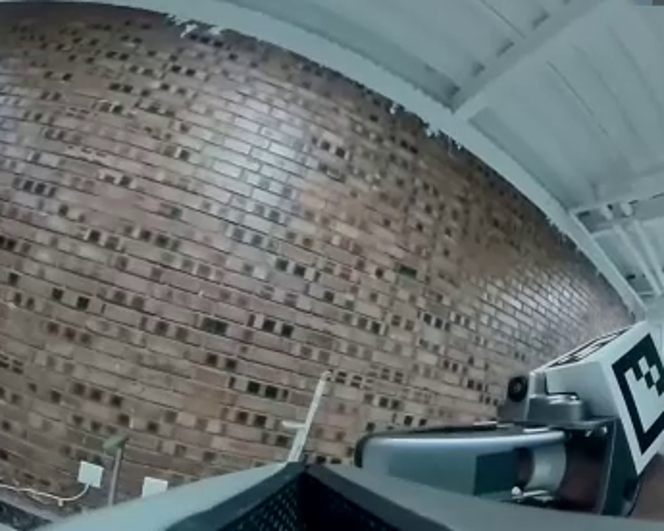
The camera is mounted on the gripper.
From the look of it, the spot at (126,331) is 0.845 metres from the camera.
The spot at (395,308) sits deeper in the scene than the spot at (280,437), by 0.312 metres.
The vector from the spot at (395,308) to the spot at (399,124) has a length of 0.984 metres.
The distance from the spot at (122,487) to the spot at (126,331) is 0.593 metres.
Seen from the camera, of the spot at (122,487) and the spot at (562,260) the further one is the spot at (562,260).
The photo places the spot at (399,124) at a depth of 1.536 metres.
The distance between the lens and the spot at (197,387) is 0.898 metres.
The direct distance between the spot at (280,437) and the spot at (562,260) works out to 2.340 metres.
